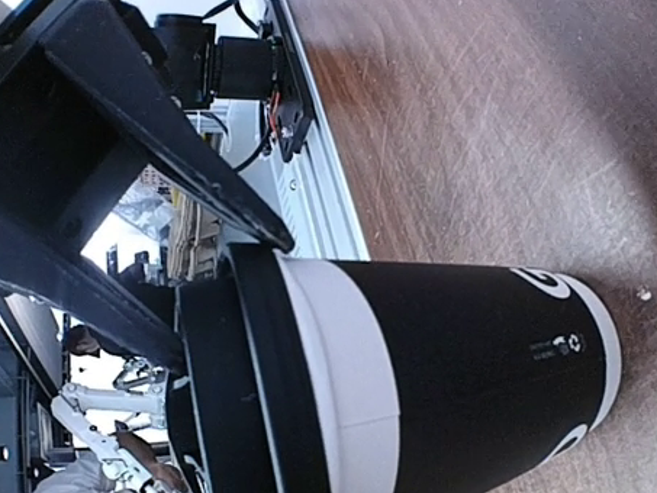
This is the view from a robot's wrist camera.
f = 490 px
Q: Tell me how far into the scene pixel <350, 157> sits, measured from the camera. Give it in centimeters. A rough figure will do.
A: Maybe 34 centimeters.
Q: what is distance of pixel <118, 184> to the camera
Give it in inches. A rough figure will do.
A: Its depth is about 6 inches.
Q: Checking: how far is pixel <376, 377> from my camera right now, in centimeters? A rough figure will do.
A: Estimated at 9 centimeters.
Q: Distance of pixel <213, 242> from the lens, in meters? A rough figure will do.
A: 0.84 meters or so.
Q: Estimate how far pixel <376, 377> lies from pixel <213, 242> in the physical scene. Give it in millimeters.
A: Looks like 777 millimeters.
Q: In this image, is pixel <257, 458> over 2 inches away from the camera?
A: yes
